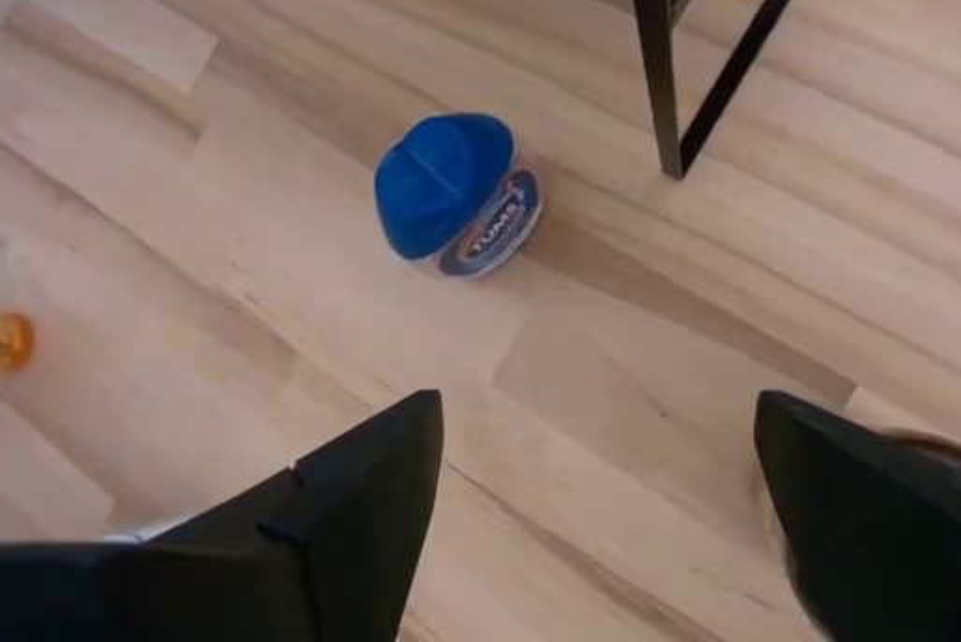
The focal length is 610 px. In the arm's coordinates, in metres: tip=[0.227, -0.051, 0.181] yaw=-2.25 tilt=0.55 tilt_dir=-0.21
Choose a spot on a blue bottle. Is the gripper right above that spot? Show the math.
Blue bottle: at (451, 193)
Spot straight below the gripper: (677, 397)
Gap right in the image ≈ -0.080 m
Gap up in the image ≈ 0.080 m
Image right, in the arm's axes = (cos(yaw), sin(yaw)) = (cos(-2.25), sin(-2.25)) = (-0.628, -0.778)
Image up, in the arm's axes = (-sin(yaw), cos(yaw)) = (0.778, -0.628)
Move = gap right × image right + gap up × image up = -0.080 × (-0.628, -0.778) + 0.080 × (0.778, -0.628) = (0.112, 0.012) m
Goal = tip + move = (0.227, -0.051) + (0.112, 0.012) = (0.339, -0.039) m
Length of the move = √(0.112² + 0.012²) = 0.113 m
Lined up (within 0.02 m)? 0.113 ≥ 0.02, so no
